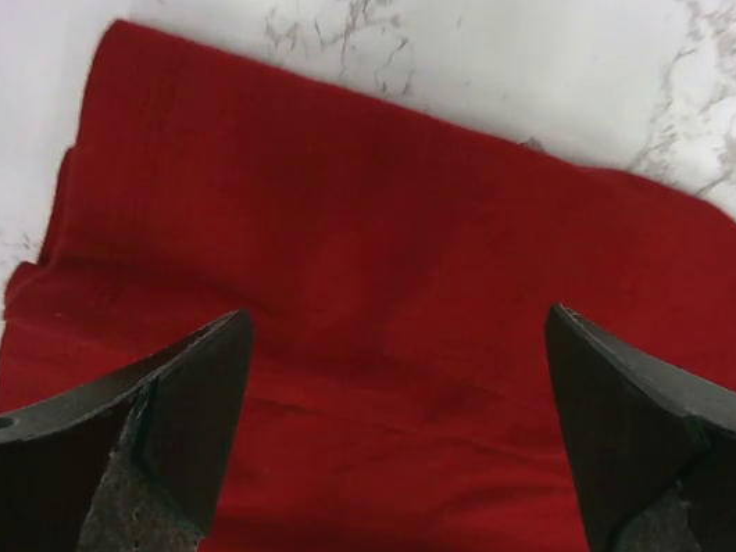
Estimate depth: the crimson cloth seen at (396,246). Give it in millimeters. Digits only. Answer: 207
